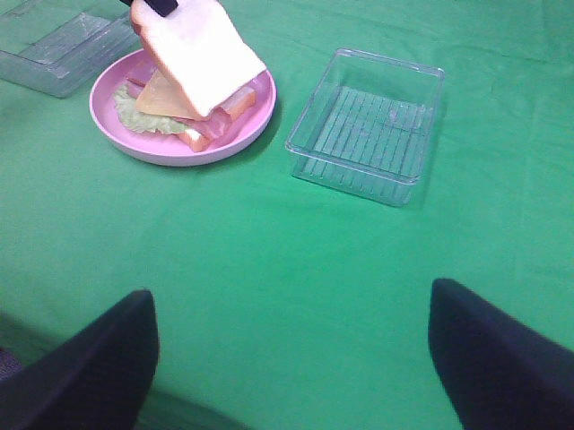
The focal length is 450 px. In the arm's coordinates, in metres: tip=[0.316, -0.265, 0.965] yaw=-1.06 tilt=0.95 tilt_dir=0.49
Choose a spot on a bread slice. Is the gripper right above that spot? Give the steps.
Bread slice: at (195, 47)
Where the gripper would land: (269, 428)
Offset right in the image ≈ -0.078 m
Offset up in the image ≈ 0.343 m
Image right, in the arm's axes = (cos(yaw), sin(yaw)) = (cos(-1.06), sin(-1.06)) = (0.489, -0.872)
Image up, in the arm's axes = (-sin(yaw), cos(yaw)) = (0.872, 0.489)
Move = offset right · image right + offset up · image up = -0.078 · (0.489, -0.872) + 0.343 · (0.872, 0.489) = (0.261, 0.236) m
New position = tip + move = (0.316, -0.265) + (0.261, 0.236) = (0.577, -0.029) m
Distance to move = √(0.261² + 0.236²) = 0.352 m
Lined up (within 0.02 m)? 0.352 ≥ 0.02, so no
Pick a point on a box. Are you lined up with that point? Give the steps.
Box: at (360, 138)
Where the gripper would land: (269, 428)
Offset right in the image ≈ 0.102 m
Offset up in the image ≈ 0.299 m
Image right, in the arm's axes = (cos(yaw), sin(yaw)) = (cos(-1.06), sin(-1.06)) = (0.489, -0.872)
Image up, in the arm's axes = (-sin(yaw), cos(yaw)) = (0.872, 0.489)
Move = offset right · image right + offset up · image up = 0.102 · (0.489, -0.872) + 0.299 · (0.872, 0.489) = (0.311, 0.057) m
New position = tip + move = (0.316, -0.265) + (0.311, 0.057) = (0.627, -0.208) m
Distance to move = √(0.311² + 0.057²) = 0.316 m
Lined up (within 0.02 m)? 0.316 ≥ 0.02, so no
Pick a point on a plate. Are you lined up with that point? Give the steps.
Plate: at (156, 148)
Where the gripper would land: (269, 428)
Offset right in the image ≈ -0.122 m
Offset up in the image ≈ 0.270 m
Image right, in the arm's axes = (cos(yaw), sin(yaw)) = (cos(-1.06), sin(-1.06)) = (0.489, -0.872)
Image up, in the arm's axes = (-sin(yaw), cos(yaw)) = (0.872, 0.489)
Move = offset right · image right + offset up · image up = -0.122 · (0.489, -0.872) + 0.270 · (0.872, 0.489) = (0.176, 0.238) m
New position = tip + move = (0.316, -0.265) + (0.176, 0.238) = (0.492, -0.027) m
Distance to move = √(0.176² + 0.238²) = 0.296 m
Lined up (within 0.02 m)? 0.296 ≥ 0.02, so no
